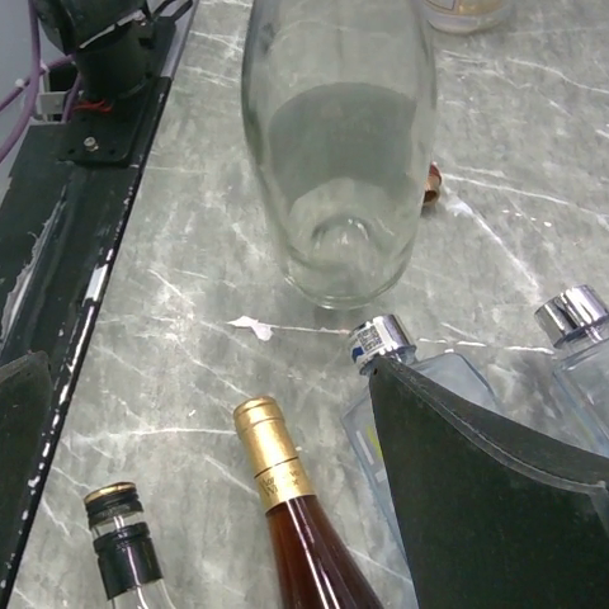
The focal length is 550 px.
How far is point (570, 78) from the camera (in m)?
0.458
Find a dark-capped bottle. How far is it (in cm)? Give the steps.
Location: (130, 571)
Endpoints: (98, 560), (152, 543)
Size in the image = √((152 − 98)² + (560 − 543)²) = 57 px
True size ≈ 2.8 cm
Depth = focal length × true size / size in the image = 550 × 2.8 / 57 = 27.0 cm
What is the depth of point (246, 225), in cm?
44.0
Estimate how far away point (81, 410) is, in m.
0.387
